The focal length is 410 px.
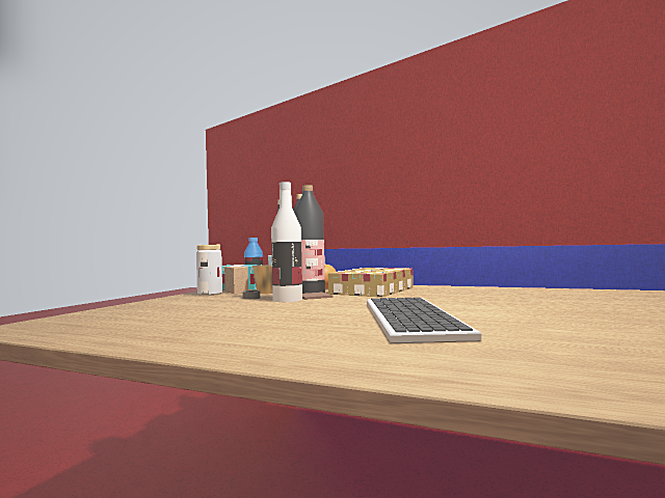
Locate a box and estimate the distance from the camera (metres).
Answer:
(370, 281), 1.076 metres

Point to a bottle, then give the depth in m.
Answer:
(311, 242), 1.135 m

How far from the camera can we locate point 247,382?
0.459 m

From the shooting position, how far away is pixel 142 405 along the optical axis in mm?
1914

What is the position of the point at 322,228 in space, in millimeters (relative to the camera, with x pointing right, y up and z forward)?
(-28, 58, 1161)

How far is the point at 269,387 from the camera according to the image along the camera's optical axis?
0.447m

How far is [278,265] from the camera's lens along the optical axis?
1.012 m

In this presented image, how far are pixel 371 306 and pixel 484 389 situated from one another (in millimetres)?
446

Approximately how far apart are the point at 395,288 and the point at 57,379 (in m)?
2.199

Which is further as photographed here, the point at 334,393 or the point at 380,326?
the point at 380,326

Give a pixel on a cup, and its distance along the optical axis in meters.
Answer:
(263, 278), 1.174 meters

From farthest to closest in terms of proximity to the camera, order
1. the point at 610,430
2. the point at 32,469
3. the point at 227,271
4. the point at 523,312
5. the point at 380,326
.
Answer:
1. the point at 32,469
2. the point at 227,271
3. the point at 523,312
4. the point at 380,326
5. the point at 610,430

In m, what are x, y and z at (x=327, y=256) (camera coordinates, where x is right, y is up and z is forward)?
(-0.021, -0.035, 1.834)

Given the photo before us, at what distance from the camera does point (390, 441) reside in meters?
1.517

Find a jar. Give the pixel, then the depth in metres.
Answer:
[209,270], 1.162 metres

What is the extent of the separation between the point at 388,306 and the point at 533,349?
310mm

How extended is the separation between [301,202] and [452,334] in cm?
67.7

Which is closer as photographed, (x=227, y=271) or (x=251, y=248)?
(x=227, y=271)

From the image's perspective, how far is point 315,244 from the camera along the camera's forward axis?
113.9cm

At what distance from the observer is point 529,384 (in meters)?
0.407

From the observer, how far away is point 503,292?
111.3cm
